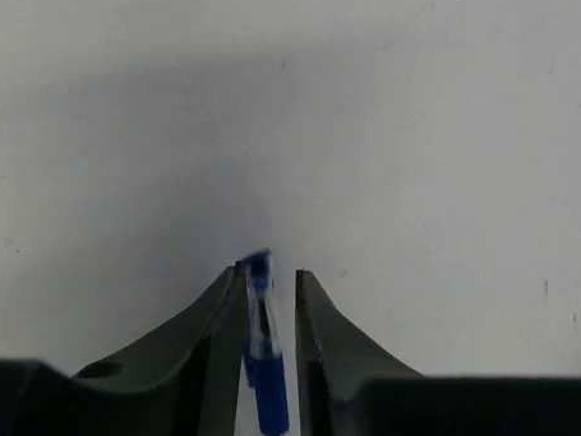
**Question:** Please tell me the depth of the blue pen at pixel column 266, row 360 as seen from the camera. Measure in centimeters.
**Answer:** 17.9

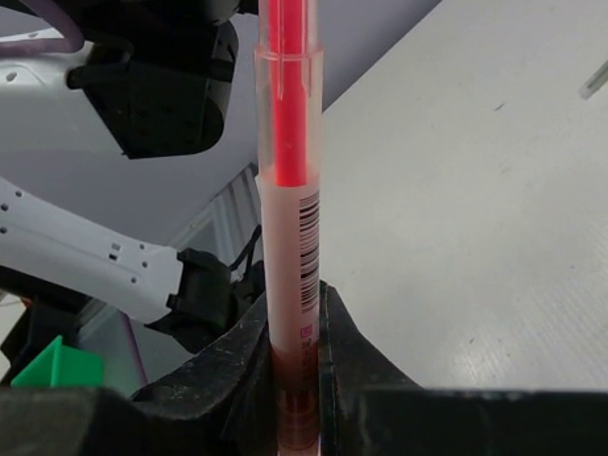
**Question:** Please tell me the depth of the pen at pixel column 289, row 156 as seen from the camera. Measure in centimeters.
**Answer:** 7.8

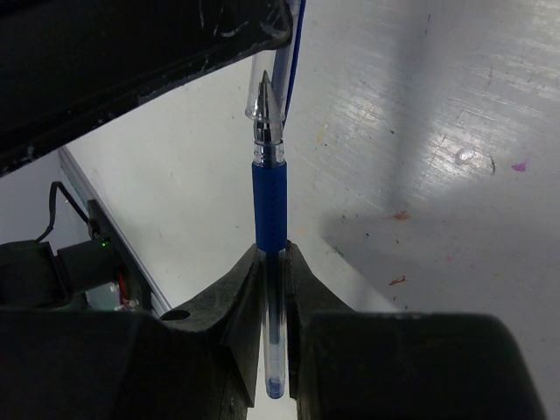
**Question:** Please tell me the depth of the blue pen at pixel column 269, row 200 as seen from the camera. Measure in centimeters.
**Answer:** 10.5

